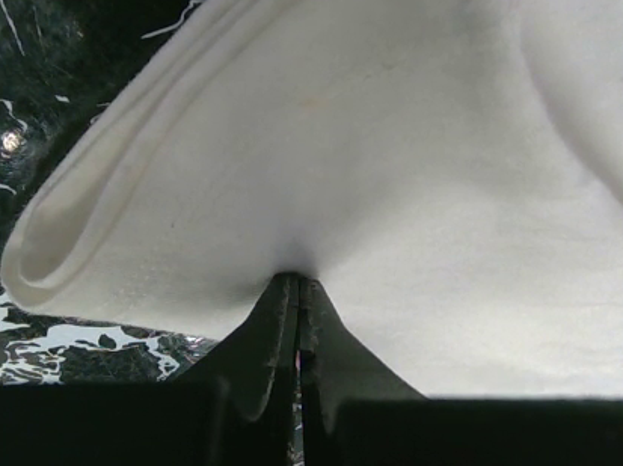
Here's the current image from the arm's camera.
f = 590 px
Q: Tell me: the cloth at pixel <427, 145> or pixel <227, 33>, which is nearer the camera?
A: Pixel <227, 33>, it seems.
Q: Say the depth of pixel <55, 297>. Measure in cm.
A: Somewhere near 12.6 centimetres.
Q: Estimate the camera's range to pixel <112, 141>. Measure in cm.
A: Estimated at 10.2 centimetres.
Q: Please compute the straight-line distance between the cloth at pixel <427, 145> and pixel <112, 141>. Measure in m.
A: ~0.061 metres
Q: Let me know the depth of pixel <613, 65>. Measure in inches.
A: Roughly 4.5 inches from the viewpoint.
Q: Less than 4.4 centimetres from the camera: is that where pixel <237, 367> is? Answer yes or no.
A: No
